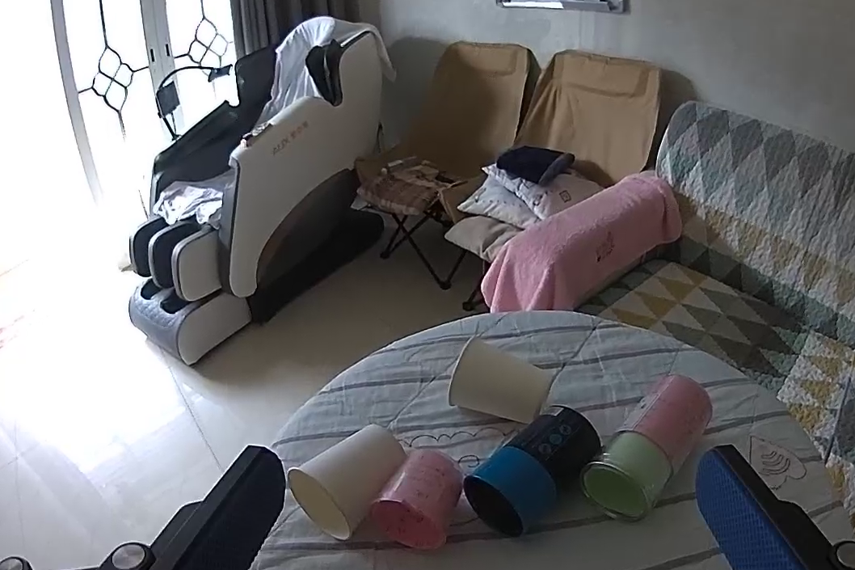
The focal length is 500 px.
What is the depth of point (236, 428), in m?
1.403
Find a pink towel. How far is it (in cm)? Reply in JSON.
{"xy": [567, 257], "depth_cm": 108.8}
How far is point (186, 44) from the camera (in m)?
2.047
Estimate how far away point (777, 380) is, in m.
0.992
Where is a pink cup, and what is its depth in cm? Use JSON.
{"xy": [414, 505], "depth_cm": 34.1}
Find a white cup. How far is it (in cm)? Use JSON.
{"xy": [334, 487], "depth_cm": 35.2}
